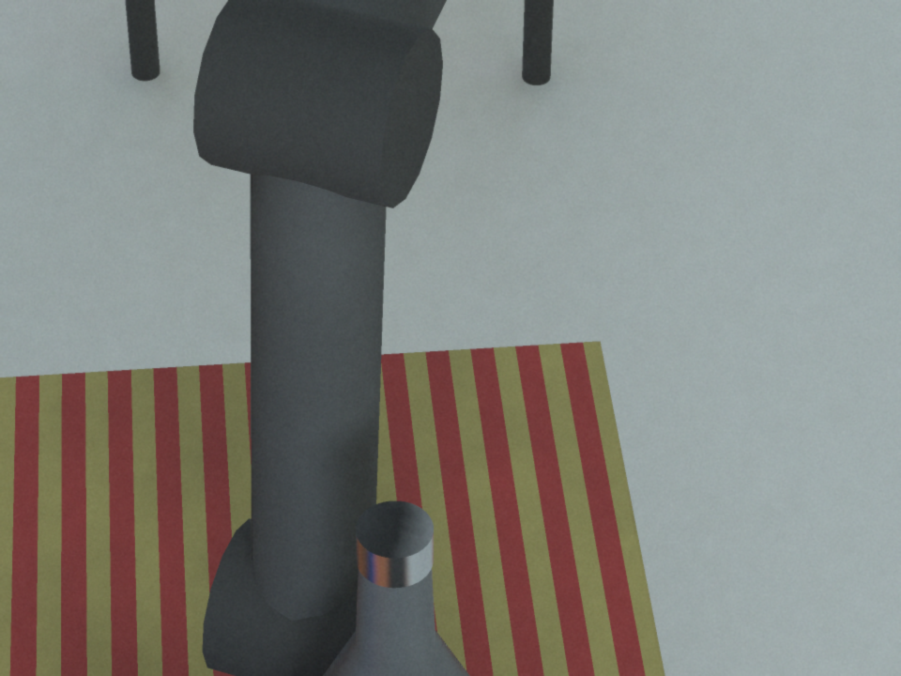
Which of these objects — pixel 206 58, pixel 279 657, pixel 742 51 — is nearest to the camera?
pixel 206 58

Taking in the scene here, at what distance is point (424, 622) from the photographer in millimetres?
1122

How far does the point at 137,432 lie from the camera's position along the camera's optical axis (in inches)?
61.31

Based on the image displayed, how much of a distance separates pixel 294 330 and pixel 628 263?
1483 mm

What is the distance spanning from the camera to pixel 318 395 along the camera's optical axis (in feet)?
3.767

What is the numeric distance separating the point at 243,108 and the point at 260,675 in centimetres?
29.4

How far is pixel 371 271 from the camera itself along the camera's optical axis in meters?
1.124

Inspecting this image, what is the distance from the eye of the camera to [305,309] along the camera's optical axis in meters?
1.122

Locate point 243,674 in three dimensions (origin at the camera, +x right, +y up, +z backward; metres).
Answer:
(-0.090, -0.147, -1.250)

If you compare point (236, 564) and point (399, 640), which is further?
point (236, 564)

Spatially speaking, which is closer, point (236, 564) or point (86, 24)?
point (236, 564)

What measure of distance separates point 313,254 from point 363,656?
6.39 inches

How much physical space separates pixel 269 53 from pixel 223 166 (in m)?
0.058

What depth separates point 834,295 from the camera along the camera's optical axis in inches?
100.99

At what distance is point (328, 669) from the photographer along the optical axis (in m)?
1.169

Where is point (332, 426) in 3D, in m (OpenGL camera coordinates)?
(-0.048, -0.036, -1.160)

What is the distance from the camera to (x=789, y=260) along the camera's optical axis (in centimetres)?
259.8

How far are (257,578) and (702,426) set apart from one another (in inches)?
49.27

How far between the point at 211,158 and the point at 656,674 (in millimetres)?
465

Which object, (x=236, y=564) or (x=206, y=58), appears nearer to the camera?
(x=206, y=58)

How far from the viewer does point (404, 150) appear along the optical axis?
1.083m

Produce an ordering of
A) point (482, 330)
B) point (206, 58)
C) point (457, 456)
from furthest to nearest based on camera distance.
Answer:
point (482, 330) > point (457, 456) > point (206, 58)

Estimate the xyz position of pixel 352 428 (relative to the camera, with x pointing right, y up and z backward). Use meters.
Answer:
(-0.040, -0.037, -1.165)
